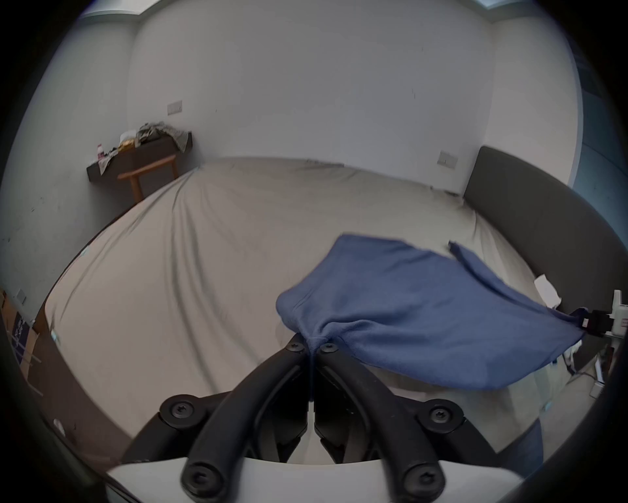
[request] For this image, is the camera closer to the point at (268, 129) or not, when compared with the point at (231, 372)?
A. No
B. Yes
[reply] A. No
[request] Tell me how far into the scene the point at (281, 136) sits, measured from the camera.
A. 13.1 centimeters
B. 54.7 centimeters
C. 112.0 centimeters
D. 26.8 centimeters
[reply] C. 112.0 centimeters
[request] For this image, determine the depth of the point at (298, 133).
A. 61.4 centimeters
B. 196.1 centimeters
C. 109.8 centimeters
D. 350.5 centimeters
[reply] C. 109.8 centimeters
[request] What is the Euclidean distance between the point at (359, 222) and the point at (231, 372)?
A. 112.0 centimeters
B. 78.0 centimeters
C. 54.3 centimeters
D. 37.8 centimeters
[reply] C. 54.3 centimeters
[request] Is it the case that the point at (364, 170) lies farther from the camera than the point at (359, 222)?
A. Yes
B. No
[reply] A. Yes
